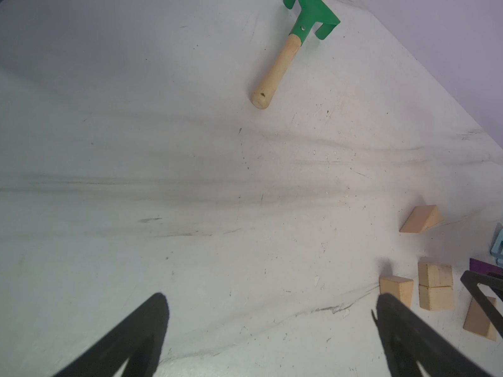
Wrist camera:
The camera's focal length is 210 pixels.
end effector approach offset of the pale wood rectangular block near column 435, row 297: 14 centimeters
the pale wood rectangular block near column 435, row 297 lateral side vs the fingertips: right
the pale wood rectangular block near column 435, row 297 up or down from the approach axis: down
